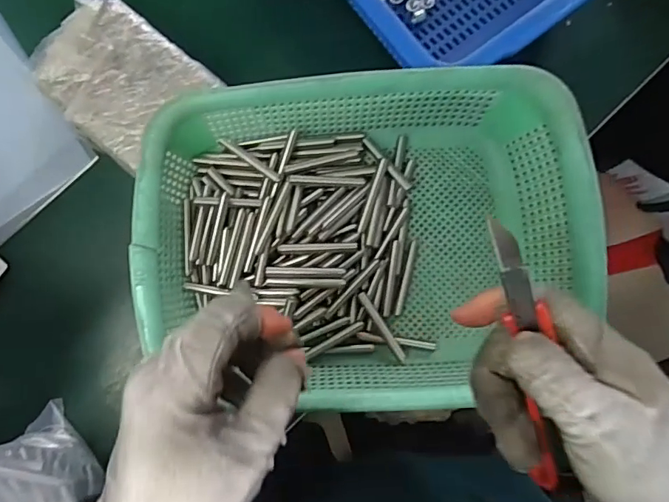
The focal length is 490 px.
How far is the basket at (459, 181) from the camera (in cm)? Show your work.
Endpoints: (128, 244), (608, 244)
Actual size: about 34.1 cm
Apparent size = 608 - 128 = 480 px
Depth = focal length * actual size / apparent size = 490 * 34.1 / 480 = 34.8 cm
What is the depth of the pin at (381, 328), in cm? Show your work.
Endpoints: (359, 293), (404, 362)
Actual size: about 6.2 cm
Apparent size = sqrt((404 - 359)^2 + (362 - 293)^2) = 82 px
Depth = focal length * actual size / apparent size = 490 * 6.2 / 82 = 37.0 cm
